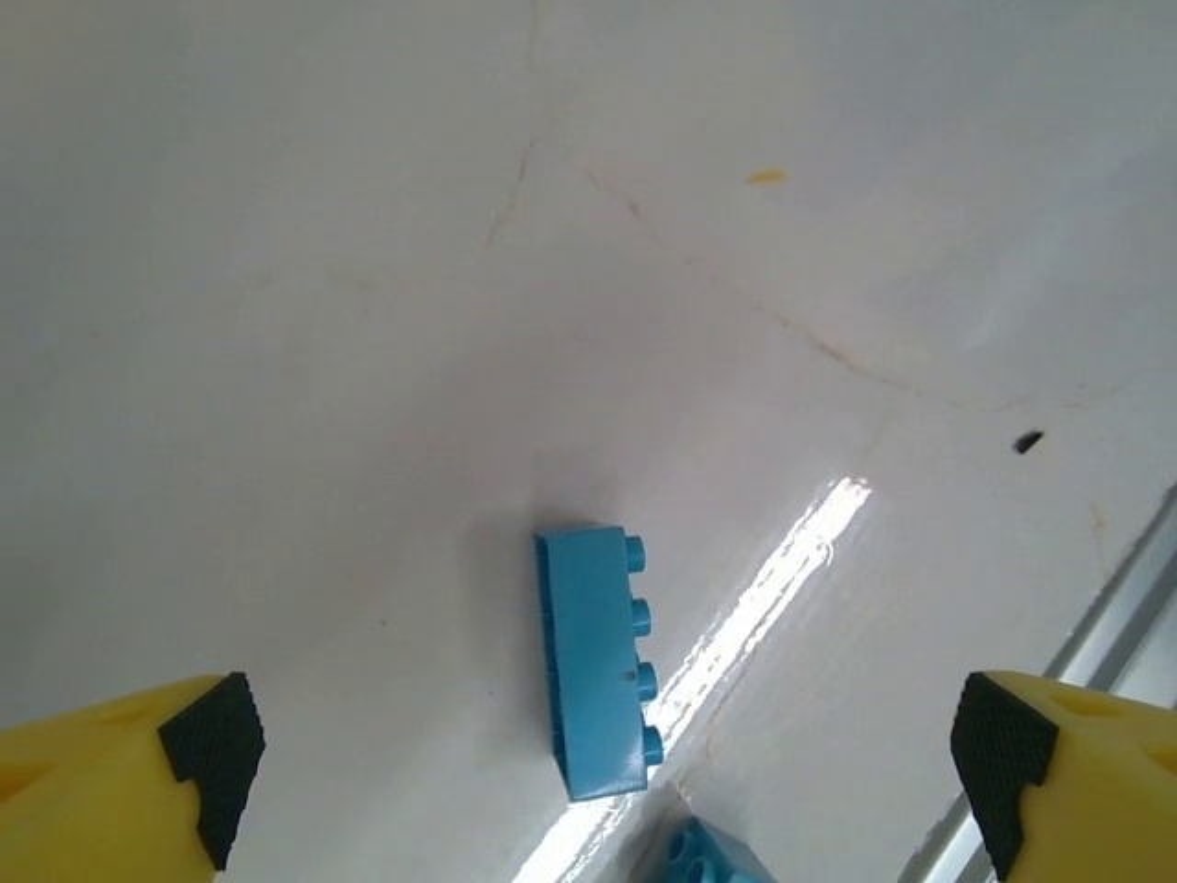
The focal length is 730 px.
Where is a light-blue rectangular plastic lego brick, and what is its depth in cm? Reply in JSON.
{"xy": [598, 679], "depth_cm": 17.5}
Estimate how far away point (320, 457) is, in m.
0.195
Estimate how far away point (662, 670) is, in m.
0.206
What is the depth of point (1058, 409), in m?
0.236
